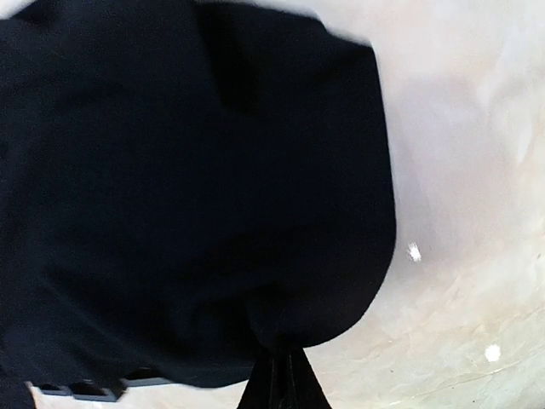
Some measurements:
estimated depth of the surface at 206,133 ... 10.2 cm
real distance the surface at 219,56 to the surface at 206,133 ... 2.9 cm
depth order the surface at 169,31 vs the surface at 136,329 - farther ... The surface at 136,329
